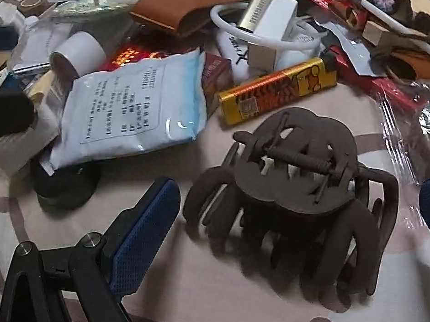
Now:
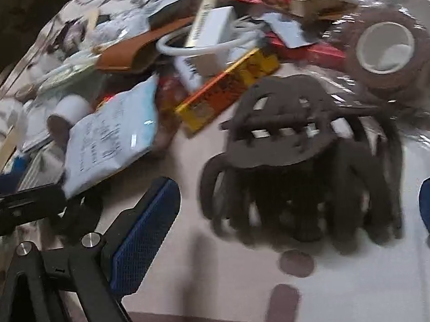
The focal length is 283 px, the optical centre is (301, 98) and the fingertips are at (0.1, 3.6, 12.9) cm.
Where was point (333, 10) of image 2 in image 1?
[402, 49]
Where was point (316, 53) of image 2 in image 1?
[382, 89]
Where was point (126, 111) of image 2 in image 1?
[160, 85]
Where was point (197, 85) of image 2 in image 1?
[244, 75]
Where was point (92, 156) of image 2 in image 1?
[105, 126]
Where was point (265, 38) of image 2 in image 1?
[328, 51]
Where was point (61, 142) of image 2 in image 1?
[61, 89]
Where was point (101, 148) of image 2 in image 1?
[120, 120]
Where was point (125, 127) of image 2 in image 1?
[157, 104]
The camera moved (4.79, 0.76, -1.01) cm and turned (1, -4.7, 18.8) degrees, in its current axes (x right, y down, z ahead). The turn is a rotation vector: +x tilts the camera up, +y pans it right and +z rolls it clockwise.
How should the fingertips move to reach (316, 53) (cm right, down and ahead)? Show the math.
Same point in image 1: (382, 89)
Lens distortion: small
Corrected for the turn = (382, 89) rotated by (-1, 4.7, -18.8) degrees = (401, 64)
Disparity in x = 401 − 316 = 85 px
Pixels from centre = 401 − 301 = 100 px
Depth = (focal length × move right − pixels from centre × move ahead) ÷ disparity = (283 × 4.79 − 100 × (-1.01)) ÷ 85 = (1355.57 − (-101)) ÷ 85 = 1456.57 ÷ 85 = 17.1 cm
Right of the camera = (x − centre x) × depth ÷ focal length = (316 − 301) × 17.1 ÷ 283 = 0.9 cm
Down from the camera = (y − centre y) × depth ÷ focal length = (53 − 98) × 17.1 ÷ 283 = -2.7 cm
Offset = (right, down, depth) − fingertips = (0.9, -2.7, 17.1) − (0.1, 3.6, 12.9) = (0.8, -6.3, 4.2) cm
Between the fingers? no
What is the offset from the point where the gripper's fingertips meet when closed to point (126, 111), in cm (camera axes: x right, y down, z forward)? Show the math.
Same point in image 1: (160, 85)
Lens distortion: too large to triangulate
Depth ≈ 14.8 cm
Right of the camera ≈ -10.6 cm
Down from the camera ≈ 0.8 cm
Offset = (right, down, depth) − fingertips = (-10.6, 0.8, 14.8) − (0.1, 3.6, 12.9) = (-10.7, -2.8, 1.9) cm
Between the fingers? no
